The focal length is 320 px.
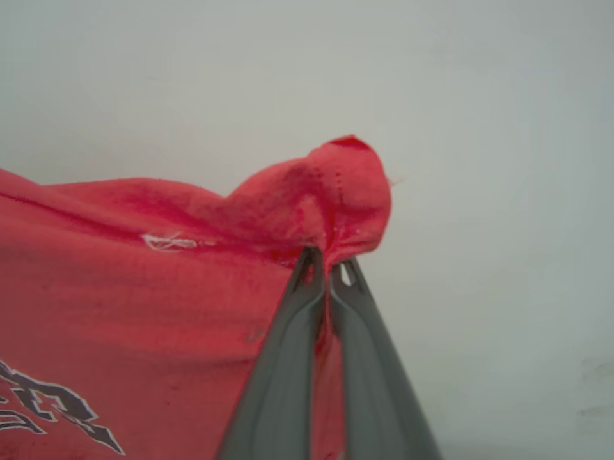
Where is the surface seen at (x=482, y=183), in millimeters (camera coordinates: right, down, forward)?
(182, -48, 313)

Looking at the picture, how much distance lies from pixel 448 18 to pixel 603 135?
19.1cm

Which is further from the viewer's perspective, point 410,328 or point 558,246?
point 410,328

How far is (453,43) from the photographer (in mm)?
267

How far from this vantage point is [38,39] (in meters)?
0.312

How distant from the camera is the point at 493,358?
401mm

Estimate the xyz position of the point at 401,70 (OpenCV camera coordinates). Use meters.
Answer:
(0.088, -0.149, 0.283)

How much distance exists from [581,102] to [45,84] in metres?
0.543

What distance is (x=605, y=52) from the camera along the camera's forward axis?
0.841ft

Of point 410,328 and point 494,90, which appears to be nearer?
point 494,90

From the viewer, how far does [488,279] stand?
0.355 m

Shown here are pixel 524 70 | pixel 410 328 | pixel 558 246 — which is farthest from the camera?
pixel 410 328

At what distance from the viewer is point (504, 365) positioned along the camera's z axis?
1.326ft

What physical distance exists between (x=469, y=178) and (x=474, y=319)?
18.3 centimetres

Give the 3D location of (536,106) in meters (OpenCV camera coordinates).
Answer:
(0.217, -0.117, 0.278)

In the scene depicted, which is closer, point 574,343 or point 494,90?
point 494,90

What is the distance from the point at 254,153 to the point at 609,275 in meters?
0.428

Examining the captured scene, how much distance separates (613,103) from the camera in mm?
268

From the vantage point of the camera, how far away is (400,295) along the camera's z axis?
379 millimetres

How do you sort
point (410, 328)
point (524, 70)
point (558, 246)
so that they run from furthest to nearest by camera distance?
1. point (410, 328)
2. point (558, 246)
3. point (524, 70)

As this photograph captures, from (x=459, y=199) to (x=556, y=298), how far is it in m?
0.181

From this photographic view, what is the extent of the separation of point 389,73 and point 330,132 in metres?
0.077

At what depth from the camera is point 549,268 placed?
0.339 m
